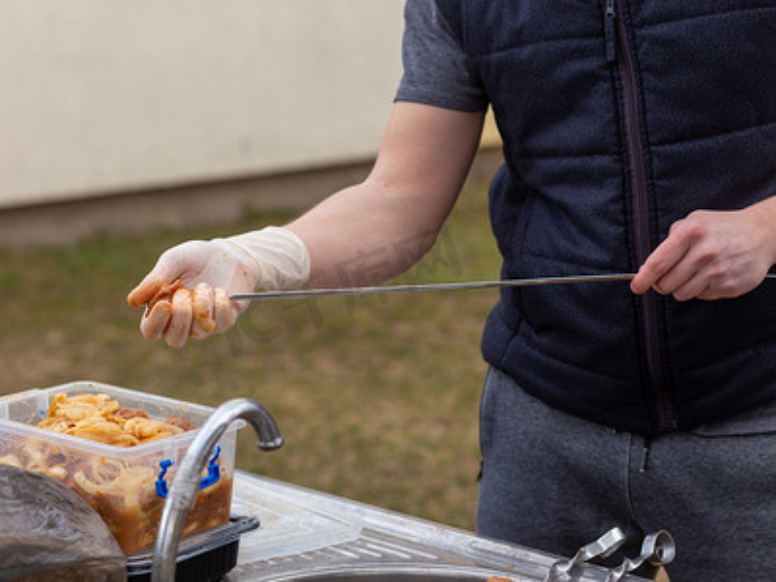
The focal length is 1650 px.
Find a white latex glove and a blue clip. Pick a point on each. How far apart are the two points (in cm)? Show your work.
White latex glove: at (214, 280), depth ≈ 173.1 cm
Blue clip: at (202, 482), depth ≈ 161.1 cm
Offset in the image plane ≈ 19.8 cm
Depth offset = 173.1 - 161.1 = 12.0 cm
Distance = sqrt(offset in the image plane^2 + depth offset^2) = sqrt(19.8^2 + 12.0^2) = 23.2 cm
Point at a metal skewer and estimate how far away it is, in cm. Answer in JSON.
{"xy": [429, 286], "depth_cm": 156.9}
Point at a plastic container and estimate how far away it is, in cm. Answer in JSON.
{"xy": [109, 464], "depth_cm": 157.0}
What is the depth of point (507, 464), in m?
1.88
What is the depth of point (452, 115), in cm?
188.8
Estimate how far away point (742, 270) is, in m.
1.61
